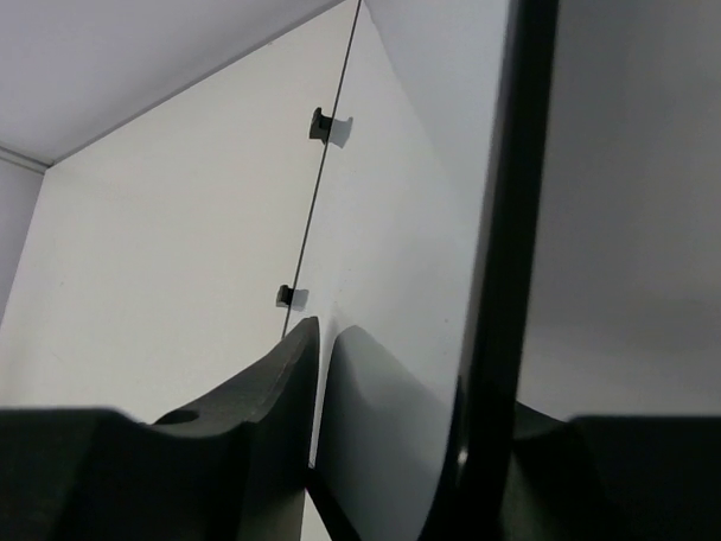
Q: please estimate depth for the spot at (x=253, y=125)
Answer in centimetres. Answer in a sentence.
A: In camera coordinates, the spot at (x=253, y=125) has a depth of 49.4 cm.
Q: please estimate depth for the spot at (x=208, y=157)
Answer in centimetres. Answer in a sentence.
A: In camera coordinates, the spot at (x=208, y=157) has a depth of 53.6 cm.
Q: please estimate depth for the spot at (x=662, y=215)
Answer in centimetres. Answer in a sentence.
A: In camera coordinates, the spot at (x=662, y=215) has a depth of 23.3 cm.
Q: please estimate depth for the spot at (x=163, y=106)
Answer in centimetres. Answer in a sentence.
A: In camera coordinates, the spot at (x=163, y=106) has a depth of 65.9 cm.
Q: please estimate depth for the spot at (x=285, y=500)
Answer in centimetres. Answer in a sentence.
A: In camera coordinates, the spot at (x=285, y=500) has a depth of 8.2 cm.
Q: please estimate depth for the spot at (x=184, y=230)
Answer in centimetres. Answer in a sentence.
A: In camera coordinates, the spot at (x=184, y=230) has a depth of 52.4 cm.
